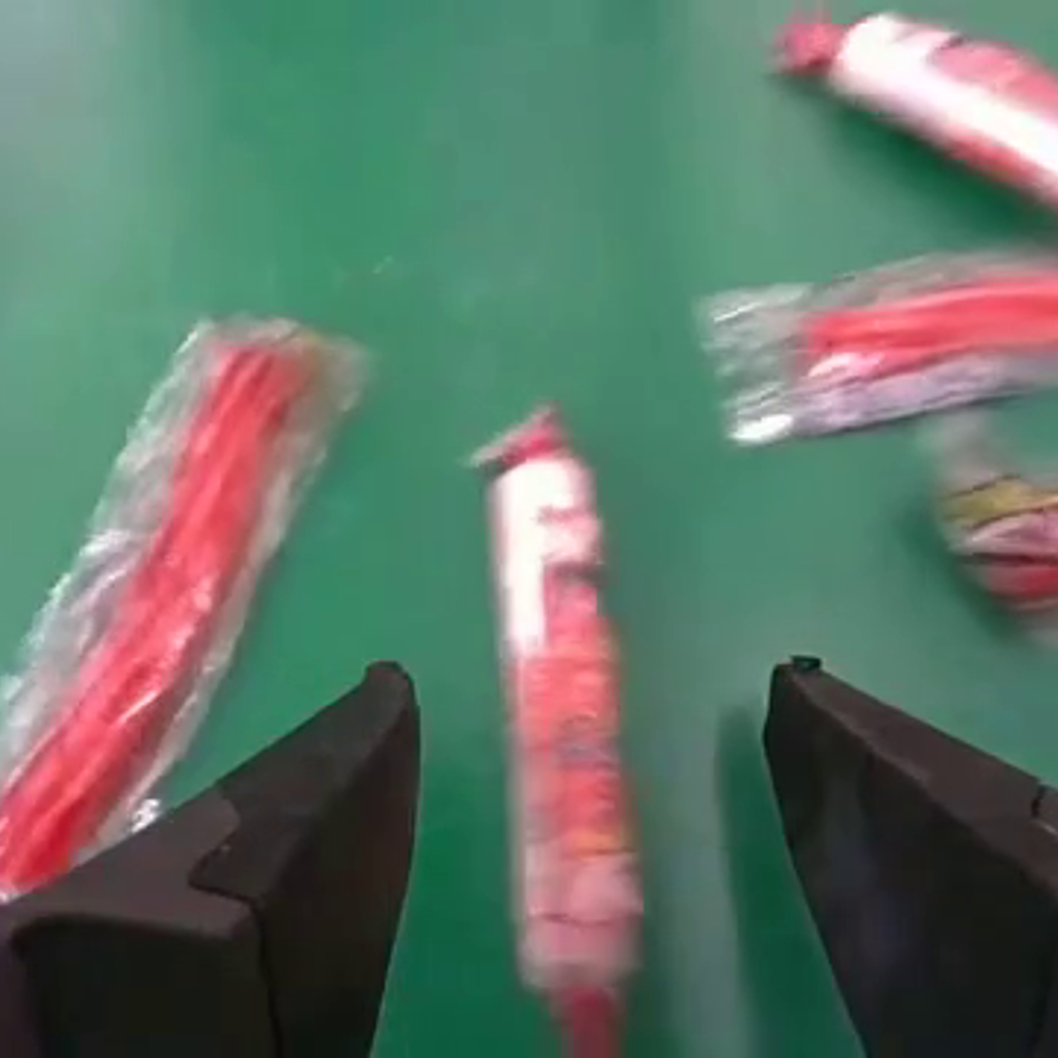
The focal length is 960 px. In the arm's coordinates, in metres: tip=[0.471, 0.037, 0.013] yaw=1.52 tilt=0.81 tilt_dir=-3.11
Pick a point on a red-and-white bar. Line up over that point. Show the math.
Red-and-white bar: pixel (559, 662)
Going straight down, the gripper lands at: (599, 713)
Error right in the picture ≈ -0.004 m
Error up in the picture ≈ 0.006 m
Picture right, in the arm's axes = (cos(yaw), sin(yaw)) = (cos(1.52), sin(1.52)) = (0.051, 0.999)
Picture up, in the arm's axes = (-sin(yaw), cos(yaw)) = (-0.999, 0.051)
Move = error right * picture right + error up * picture up = -0.004 * (0.051, 0.999) + 0.006 * (-0.999, 0.051) = (-0.006, -0.004) m
New position = tip + move = (0.471, 0.037) + (-0.006, -0.004) = (0.465, 0.033) m
Length of the move = sqrt((-0.006)^2 + (-0.004)^2) = 0.007 m
Lined up to begin with (within 0.02 m)? 0.007 < 0.02, so yes
